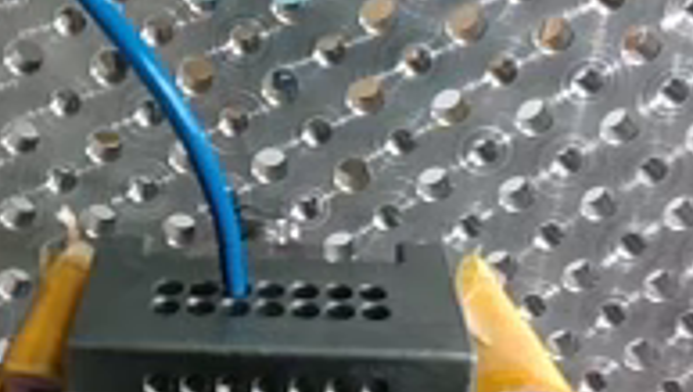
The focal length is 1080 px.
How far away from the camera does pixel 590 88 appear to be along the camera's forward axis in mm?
257

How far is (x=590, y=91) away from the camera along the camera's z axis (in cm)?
25.7

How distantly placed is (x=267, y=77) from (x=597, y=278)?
98 mm

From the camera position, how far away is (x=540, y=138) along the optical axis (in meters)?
0.260

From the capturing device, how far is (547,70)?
254 mm

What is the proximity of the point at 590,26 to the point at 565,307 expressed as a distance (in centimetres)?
7.3

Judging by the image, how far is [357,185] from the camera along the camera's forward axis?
264 mm

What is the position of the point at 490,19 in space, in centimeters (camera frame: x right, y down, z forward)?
(3.3, -4.0, 24.7)

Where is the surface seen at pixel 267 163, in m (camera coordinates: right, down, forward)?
(-0.019, -0.008, 0.260)

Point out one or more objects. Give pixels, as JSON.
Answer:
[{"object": "black connector", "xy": [267, 325]}]

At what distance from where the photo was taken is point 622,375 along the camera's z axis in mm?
290

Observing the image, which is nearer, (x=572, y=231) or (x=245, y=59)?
(x=245, y=59)

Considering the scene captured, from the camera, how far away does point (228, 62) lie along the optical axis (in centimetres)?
24.7

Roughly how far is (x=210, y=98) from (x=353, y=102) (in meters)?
0.034

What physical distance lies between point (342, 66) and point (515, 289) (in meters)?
0.074

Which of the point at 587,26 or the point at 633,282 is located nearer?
the point at 587,26

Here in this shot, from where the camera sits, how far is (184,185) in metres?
0.260
